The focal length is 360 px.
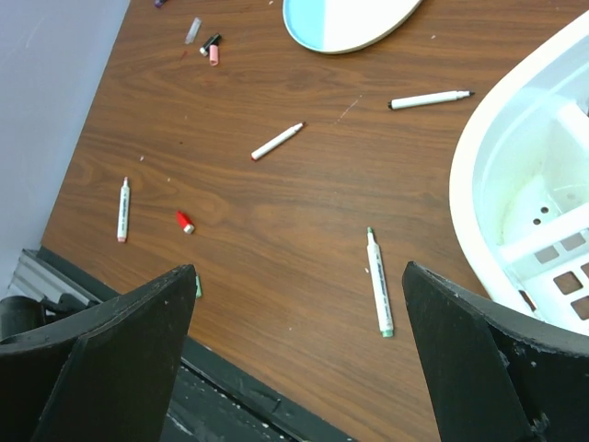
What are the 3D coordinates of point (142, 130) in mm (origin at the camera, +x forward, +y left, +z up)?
(626, 278, 168)

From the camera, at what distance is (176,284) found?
125 millimetres

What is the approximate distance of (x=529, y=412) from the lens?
0.221ft

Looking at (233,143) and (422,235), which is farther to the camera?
(233,143)

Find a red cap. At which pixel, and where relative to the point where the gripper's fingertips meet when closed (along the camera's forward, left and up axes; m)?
[185,222], offset (0.363, 0.163, 0.024)

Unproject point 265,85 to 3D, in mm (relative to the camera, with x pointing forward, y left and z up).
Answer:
(507, 51, 199)

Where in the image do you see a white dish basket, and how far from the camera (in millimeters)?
[534, 203], 305 millimeters

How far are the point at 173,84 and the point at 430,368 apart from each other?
24.61 inches

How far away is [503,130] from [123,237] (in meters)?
0.557

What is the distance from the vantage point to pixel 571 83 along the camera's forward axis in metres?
0.203

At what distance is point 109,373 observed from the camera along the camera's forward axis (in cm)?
8.3

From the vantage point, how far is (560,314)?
0.954 ft

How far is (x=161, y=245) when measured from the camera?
0.543 metres

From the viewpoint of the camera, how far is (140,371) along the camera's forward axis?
3.89 inches

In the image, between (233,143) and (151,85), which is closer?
(233,143)

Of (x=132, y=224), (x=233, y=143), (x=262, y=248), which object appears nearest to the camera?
(x=262, y=248)

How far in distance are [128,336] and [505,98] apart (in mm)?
214

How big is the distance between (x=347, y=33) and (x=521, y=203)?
29.4 centimetres

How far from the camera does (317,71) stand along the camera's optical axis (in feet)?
1.535
